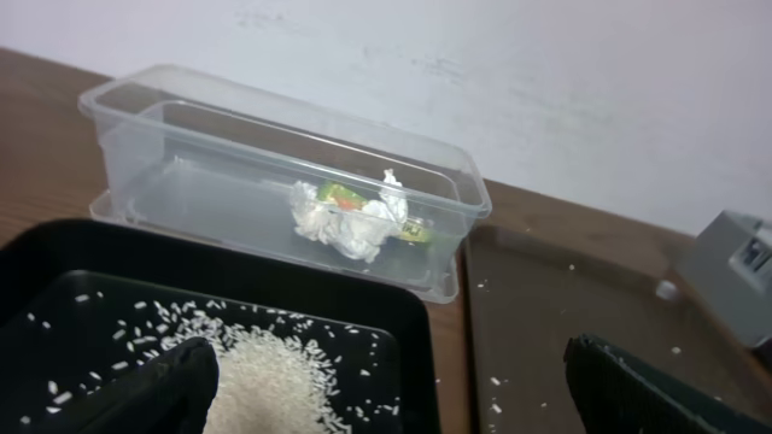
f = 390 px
the black tray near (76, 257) lateral side vs the fingertips ... left
end effector to the black tray axial ... 164 mm
